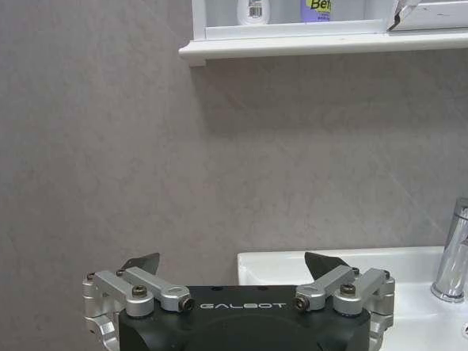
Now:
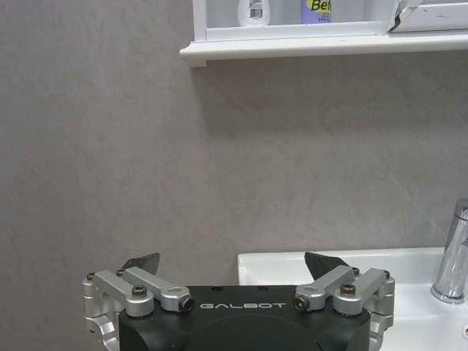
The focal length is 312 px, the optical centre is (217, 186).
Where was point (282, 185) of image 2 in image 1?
[282, 185]
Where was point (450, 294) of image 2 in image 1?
[450, 293]
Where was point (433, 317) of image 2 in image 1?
[432, 316]
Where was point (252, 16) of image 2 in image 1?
[251, 14]
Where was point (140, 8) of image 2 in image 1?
[139, 7]
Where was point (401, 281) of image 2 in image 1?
[401, 281]
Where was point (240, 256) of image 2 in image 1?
[240, 255]
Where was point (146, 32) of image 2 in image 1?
[146, 31]
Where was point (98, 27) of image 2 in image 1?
[97, 26]
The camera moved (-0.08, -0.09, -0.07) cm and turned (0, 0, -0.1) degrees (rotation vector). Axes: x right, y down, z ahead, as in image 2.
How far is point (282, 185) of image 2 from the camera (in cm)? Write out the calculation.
Match in image 1: (282, 185)
Lens distortion: small
Without the rotation = (282, 185) rotated by (0, 0, 0.1) degrees = (282, 185)
Shift in x = 282 - 282 = 0 px, too small to triangulate
Depth ≈ 60.2 cm
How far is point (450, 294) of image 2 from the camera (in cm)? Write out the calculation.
Match in image 1: (450, 293)
Lens distortion: small
Without the rotation = (450, 293) rotated by (0, 0, 0.1) degrees = (450, 293)
Shift in y = 293 - 294 = -1 px, too small to triangulate
Depth ≈ 56.8 cm
